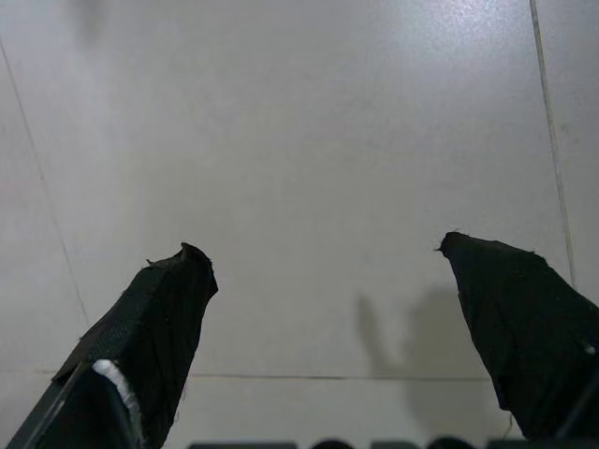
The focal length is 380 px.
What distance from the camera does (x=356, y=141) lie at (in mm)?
340

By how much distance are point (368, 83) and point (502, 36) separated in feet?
0.353

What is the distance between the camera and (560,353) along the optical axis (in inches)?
2.47

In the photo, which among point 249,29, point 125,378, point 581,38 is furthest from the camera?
point 249,29

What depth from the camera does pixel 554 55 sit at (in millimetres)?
283

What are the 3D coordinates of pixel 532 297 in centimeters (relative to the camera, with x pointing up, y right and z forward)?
(-1.4, 4.4, 7.1)

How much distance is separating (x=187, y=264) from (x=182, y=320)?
13mm

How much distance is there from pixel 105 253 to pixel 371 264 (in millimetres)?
339

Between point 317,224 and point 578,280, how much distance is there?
0.222 meters

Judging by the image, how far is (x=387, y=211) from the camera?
0.342 m

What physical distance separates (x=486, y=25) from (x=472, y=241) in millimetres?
274

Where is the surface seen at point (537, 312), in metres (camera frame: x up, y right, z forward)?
(-0.016, 0.043, 0.069)

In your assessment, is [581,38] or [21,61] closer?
[581,38]

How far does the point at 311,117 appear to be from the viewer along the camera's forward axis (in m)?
0.347

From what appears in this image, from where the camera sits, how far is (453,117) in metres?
0.312

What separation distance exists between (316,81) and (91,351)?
0.319 meters

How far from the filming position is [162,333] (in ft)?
0.237

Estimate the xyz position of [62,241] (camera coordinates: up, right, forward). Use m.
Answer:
(-0.024, -0.323, 0.503)

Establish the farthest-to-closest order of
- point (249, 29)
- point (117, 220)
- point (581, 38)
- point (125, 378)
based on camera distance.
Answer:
point (117, 220), point (249, 29), point (581, 38), point (125, 378)

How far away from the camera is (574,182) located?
0.292m

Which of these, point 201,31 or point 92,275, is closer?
point 201,31

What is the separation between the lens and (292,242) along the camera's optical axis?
37.8 cm

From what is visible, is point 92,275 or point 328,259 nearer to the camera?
point 328,259
